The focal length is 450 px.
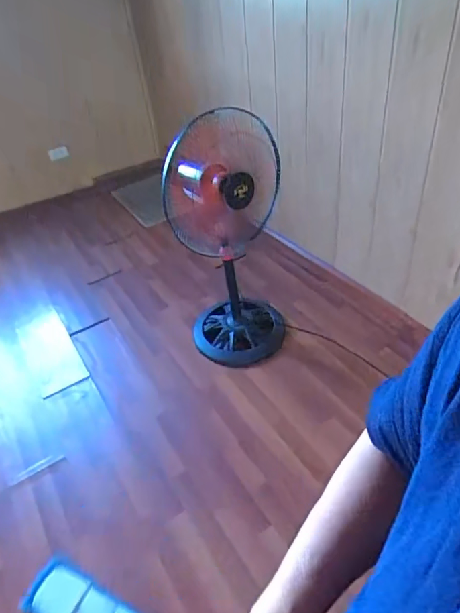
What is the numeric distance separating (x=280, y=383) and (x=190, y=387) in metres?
0.35

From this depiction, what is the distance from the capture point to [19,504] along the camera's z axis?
1.42 meters

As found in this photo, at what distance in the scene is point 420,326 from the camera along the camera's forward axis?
174.1 centimetres

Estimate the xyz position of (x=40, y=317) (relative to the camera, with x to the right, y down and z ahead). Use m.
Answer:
(-0.881, 0.051, 2.097)

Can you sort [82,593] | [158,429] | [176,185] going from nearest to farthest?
[82,593] < [176,185] < [158,429]

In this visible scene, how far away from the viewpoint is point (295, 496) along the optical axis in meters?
1.39

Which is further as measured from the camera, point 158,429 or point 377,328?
point 377,328

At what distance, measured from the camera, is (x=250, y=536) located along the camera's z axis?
1292 mm

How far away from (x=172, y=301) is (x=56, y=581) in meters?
1.06

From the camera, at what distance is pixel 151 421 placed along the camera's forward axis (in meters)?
1.60

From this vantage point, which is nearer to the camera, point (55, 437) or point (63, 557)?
point (63, 557)

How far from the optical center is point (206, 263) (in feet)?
6.75

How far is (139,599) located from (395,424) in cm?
112.4

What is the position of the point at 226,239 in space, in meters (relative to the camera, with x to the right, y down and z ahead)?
(-0.014, -0.247, 1.671)

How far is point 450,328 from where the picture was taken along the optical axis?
26.0cm

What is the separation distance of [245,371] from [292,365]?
18.5cm

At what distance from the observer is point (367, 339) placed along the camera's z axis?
1770mm

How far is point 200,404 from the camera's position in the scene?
65.41 inches

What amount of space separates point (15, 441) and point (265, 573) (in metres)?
1.00

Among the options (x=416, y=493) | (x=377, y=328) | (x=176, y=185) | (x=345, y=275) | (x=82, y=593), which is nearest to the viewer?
(x=416, y=493)

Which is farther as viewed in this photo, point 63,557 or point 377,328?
point 377,328

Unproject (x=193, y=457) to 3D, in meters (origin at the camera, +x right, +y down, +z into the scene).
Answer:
(-0.122, 0.504, 1.509)

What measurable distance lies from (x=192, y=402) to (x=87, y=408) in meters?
0.39
